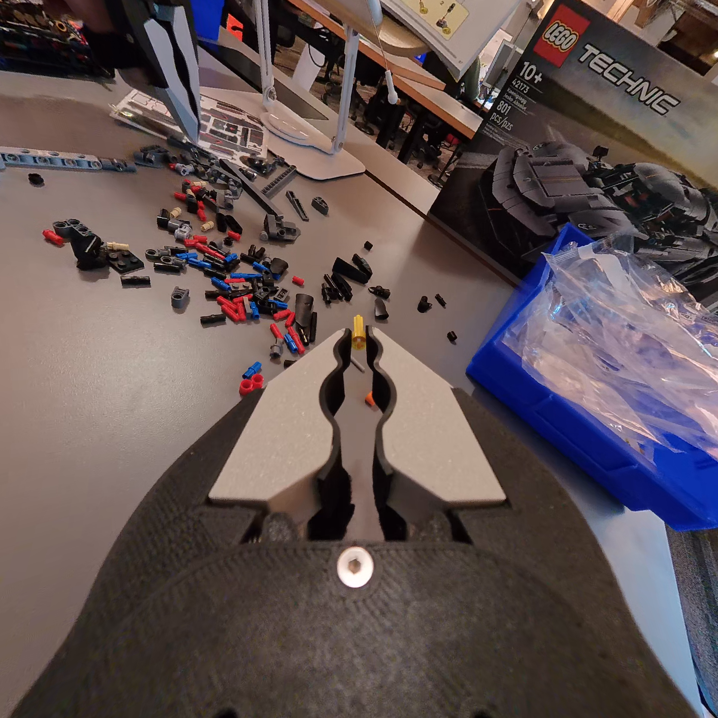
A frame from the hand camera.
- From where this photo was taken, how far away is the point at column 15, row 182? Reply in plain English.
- The camera is separated from the point at column 15, row 182 by 21.2 cm.
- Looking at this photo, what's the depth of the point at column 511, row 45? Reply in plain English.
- The distance between the lens and the point at column 511, row 45 is 255.7 cm.
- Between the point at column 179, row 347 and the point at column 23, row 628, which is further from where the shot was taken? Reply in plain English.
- Between the point at column 179, row 347 and the point at column 23, row 628, the one that lies farther from the camera is the point at column 179, row 347.
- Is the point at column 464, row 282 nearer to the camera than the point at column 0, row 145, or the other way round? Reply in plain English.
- Checking the point at column 0, row 145 against the point at column 464, row 282, the one with less depth is the point at column 0, row 145.
